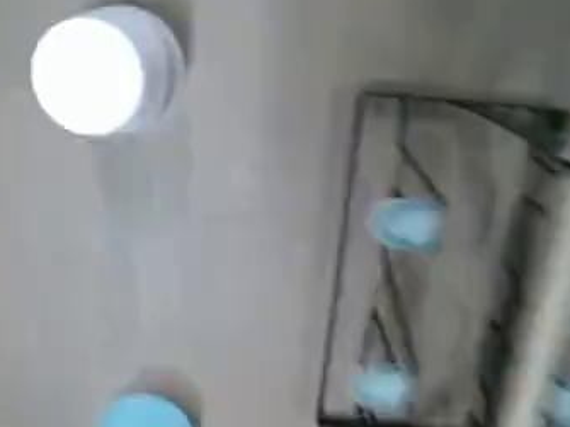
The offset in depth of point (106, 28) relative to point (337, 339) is -0.13 metres.
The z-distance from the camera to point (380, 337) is 0.44 metres.
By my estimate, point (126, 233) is 0.43 metres from the camera.
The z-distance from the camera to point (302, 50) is 0.40 metres.
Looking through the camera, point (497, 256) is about 0.43 metres away.
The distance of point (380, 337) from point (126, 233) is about 0.18 metres.
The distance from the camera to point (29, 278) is 0.43 metres.
